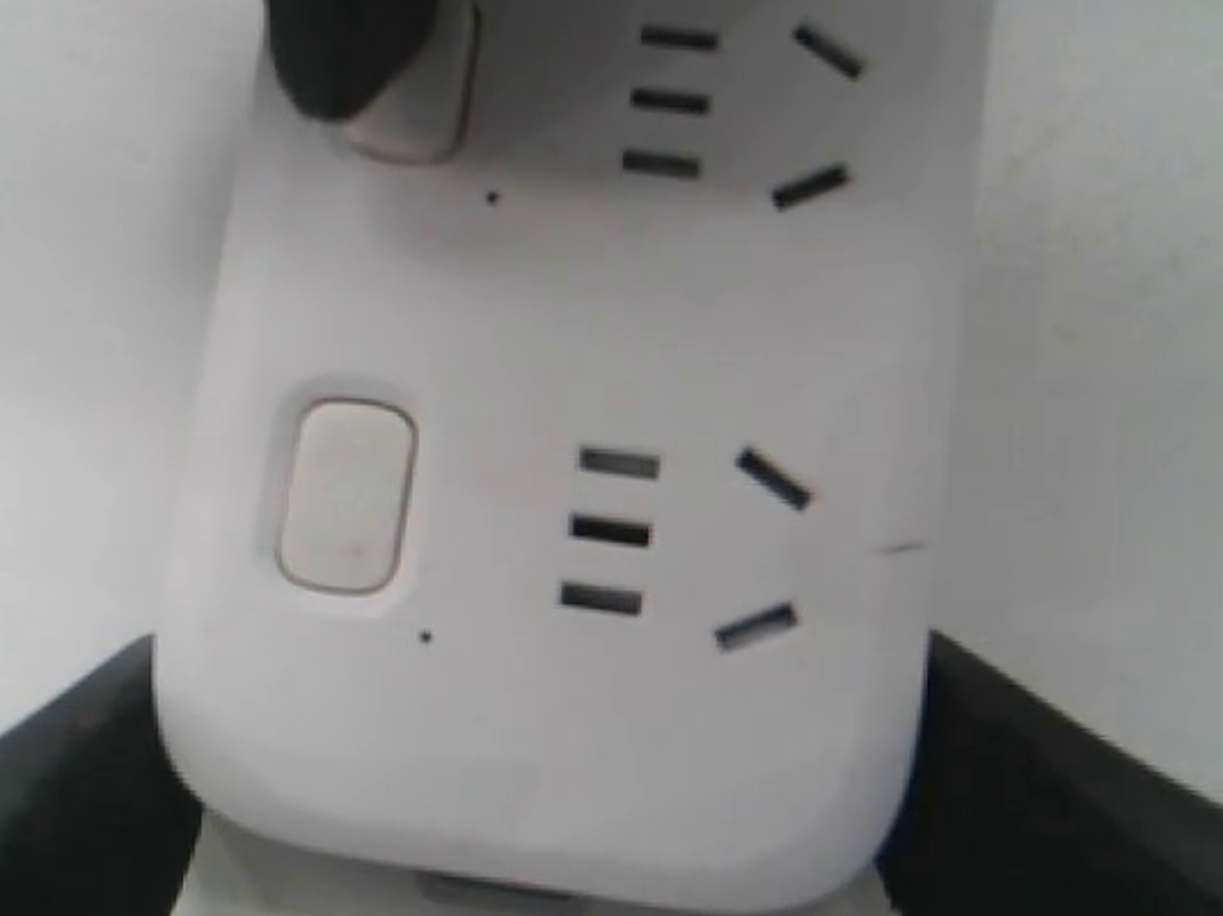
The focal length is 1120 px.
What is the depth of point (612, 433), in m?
0.100
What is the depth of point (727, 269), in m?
0.102
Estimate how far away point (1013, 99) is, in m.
0.136
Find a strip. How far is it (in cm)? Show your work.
Pixel: (555, 736)
Edge pixels: (205, 371), (943, 447)
Apparent size = sqrt((943 - 205)^2 + (447 - 371)^2) = 742 px
Actual size: about 6.7 cm
Distance = focal length * actual size / apparent size = 1120 * 6.7 / 742 = 10.1 cm
